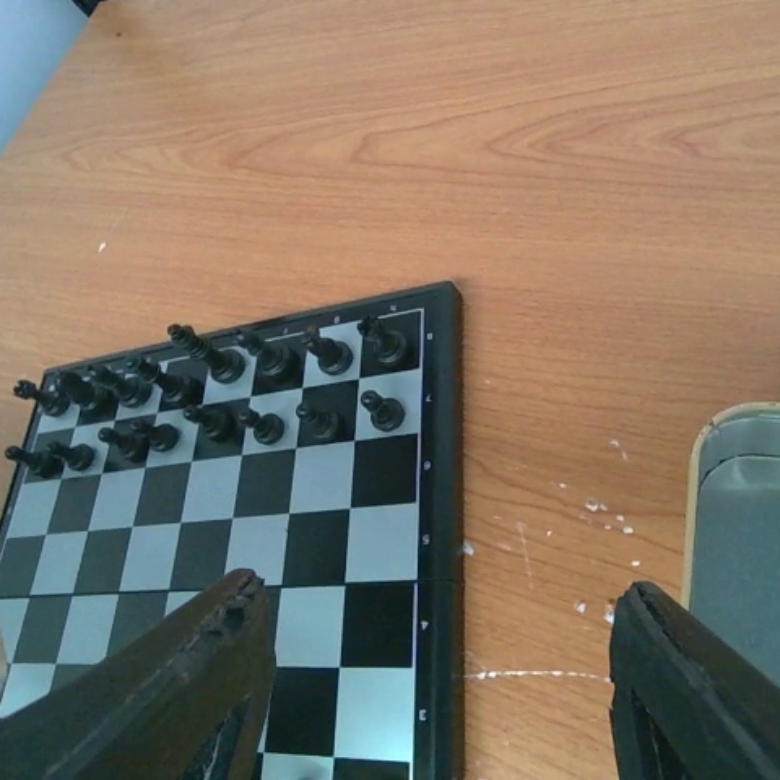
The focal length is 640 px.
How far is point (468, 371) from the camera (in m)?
0.303
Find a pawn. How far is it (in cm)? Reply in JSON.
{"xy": [385, 410], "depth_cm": 28.4}
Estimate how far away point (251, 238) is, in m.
0.403
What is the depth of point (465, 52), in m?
0.396
